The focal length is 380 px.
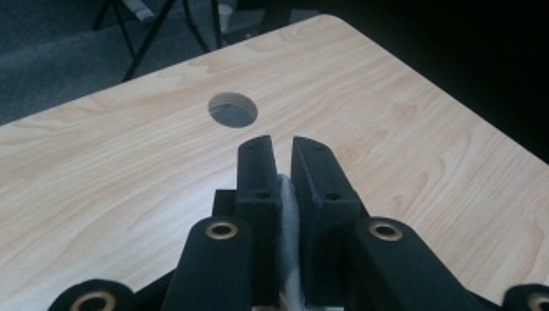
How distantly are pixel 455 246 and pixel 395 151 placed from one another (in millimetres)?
103

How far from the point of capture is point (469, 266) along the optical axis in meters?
0.33

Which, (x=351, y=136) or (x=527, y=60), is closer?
(x=351, y=136)

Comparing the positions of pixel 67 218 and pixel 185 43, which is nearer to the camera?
pixel 67 218

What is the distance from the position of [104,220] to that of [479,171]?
35.9 centimetres

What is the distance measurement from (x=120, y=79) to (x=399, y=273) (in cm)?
142.0

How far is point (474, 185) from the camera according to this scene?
0.39 metres

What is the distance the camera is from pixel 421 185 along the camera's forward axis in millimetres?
373

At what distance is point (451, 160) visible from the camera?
1.326 ft

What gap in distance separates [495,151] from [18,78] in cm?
139.6

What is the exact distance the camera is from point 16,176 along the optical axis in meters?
0.28

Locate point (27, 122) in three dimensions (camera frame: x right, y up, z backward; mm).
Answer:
(-214, 29, -311)

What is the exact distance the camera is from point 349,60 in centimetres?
47.7

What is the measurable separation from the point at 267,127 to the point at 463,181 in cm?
19.9

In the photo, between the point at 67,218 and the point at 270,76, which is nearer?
the point at 67,218

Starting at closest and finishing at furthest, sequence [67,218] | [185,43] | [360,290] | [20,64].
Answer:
[360,290], [67,218], [20,64], [185,43]

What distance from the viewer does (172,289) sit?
2.22 inches

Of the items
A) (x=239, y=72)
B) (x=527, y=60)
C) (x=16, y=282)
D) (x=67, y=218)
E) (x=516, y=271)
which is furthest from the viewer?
(x=527, y=60)

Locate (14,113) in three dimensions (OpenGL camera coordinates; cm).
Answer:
(-82.6, 13.3, -113.9)

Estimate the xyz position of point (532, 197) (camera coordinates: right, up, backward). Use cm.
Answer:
(25.3, -4.1, -39.7)

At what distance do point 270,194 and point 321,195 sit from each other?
11mm

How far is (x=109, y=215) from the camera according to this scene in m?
0.28

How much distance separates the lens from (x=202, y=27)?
5.273 ft
